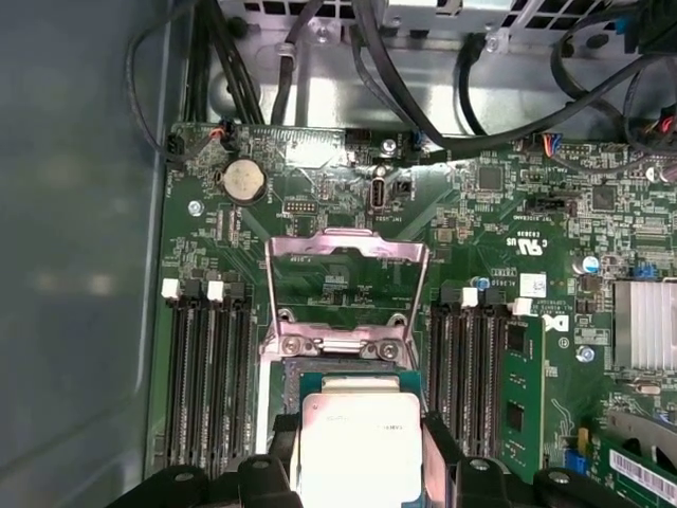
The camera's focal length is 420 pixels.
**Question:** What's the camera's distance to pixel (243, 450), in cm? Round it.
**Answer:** 20 centimetres

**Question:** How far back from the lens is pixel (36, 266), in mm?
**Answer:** 125 millimetres

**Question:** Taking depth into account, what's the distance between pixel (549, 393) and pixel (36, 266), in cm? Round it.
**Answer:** 22 centimetres

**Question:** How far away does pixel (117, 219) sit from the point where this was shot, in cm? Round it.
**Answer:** 17 centimetres

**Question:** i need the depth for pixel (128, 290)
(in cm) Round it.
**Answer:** 18 centimetres

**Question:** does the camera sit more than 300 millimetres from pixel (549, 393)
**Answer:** No

